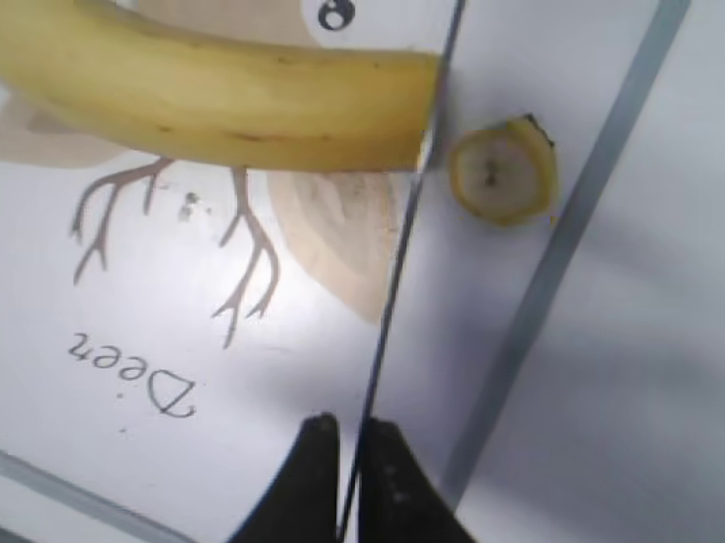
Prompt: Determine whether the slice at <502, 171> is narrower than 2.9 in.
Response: Yes

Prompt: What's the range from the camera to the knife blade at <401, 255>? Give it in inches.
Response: 8.6 in

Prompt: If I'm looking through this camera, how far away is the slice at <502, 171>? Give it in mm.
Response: 211 mm

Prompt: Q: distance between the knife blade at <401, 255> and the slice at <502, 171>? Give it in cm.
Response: 4.1 cm

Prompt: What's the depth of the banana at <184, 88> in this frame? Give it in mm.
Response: 175 mm

